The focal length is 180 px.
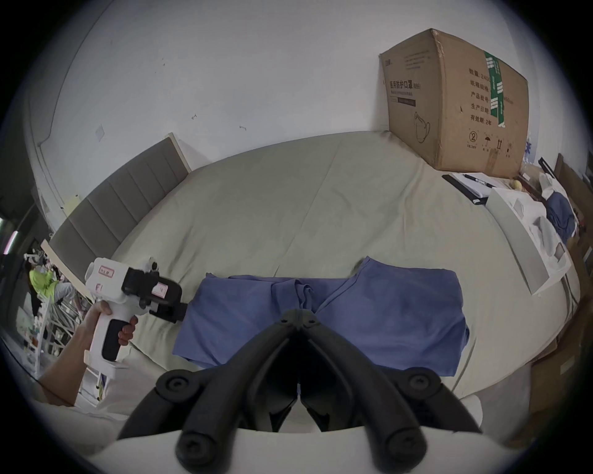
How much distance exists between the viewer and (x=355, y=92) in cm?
74.0

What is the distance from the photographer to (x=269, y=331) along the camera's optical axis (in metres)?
0.077

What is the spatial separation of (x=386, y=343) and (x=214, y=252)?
0.381 meters

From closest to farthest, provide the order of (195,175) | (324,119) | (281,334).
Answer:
1. (281,334)
2. (324,119)
3. (195,175)

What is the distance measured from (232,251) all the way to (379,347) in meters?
0.332

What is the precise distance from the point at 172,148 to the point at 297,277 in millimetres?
1393

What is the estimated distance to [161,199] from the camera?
3.111ft

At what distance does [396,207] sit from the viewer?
0.354m

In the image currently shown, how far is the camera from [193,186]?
832mm

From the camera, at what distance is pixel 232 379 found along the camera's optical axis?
1.75 inches

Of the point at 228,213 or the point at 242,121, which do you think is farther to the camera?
the point at 242,121

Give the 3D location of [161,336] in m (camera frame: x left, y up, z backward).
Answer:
(0.265, -0.196, -0.243)

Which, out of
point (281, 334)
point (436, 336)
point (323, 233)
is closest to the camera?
point (281, 334)

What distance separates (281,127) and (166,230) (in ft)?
2.869

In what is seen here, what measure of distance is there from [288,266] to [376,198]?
10.45 inches

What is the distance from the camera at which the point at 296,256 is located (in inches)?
12.70

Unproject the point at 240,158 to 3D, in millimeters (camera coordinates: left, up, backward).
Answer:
(336, 481, -966)

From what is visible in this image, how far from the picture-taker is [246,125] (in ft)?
3.169

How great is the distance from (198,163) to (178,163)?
16.1cm

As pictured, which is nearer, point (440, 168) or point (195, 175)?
point (440, 168)

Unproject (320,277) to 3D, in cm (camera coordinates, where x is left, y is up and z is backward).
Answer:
(-3.9, -6.6, -27.9)

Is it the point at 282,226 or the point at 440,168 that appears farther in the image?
the point at 440,168

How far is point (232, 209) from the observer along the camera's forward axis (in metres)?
0.507
